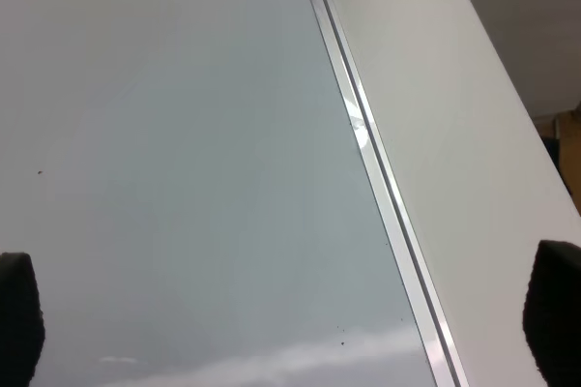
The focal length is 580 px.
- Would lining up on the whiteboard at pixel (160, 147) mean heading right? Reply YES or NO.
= NO
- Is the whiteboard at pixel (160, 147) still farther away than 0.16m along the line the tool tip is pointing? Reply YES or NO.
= YES
